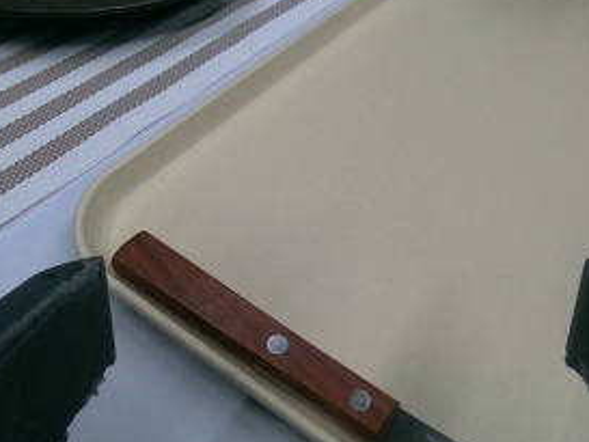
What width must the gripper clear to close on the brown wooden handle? 1.4 centimeters
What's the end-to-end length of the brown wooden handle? 9.7 centimeters
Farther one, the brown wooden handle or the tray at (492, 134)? the tray
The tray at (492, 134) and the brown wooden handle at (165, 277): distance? 16.1 centimeters
